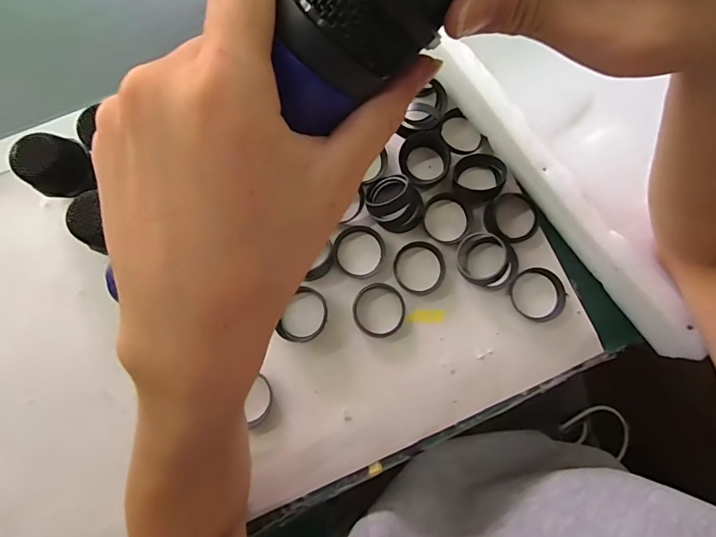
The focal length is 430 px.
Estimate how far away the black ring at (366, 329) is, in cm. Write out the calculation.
Opposite edges: (378, 282), (378, 338)
True size ≈ 4.6 cm
Apparent size = 338 − 282 = 56 px
Depth = focal length × true size / apparent size = 430 × 4.6 / 56 = 35.3 cm
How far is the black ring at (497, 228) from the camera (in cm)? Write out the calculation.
Opposite edges: (483, 218), (540, 218)
True size ≈ 5.0 cm
Apparent size = 540 − 483 = 57 px
Depth = focal length × true size / apparent size = 430 × 5.0 / 57 = 37.7 cm
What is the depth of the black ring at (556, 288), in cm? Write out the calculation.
Opposite edges: (508, 295), (567, 295)
True size ≈ 5.0 cm
Apparent size = 567 − 508 = 59 px
Depth = focal length × true size / apparent size = 430 × 5.0 / 59 = 36.4 cm
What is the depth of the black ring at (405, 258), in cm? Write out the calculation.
Opposite edges: (419, 240), (419, 296)
True size ≈ 4.7 cm
Apparent size = 296 − 240 = 56 px
Depth = focal length × true size / apparent size = 430 × 4.7 / 56 = 36.1 cm
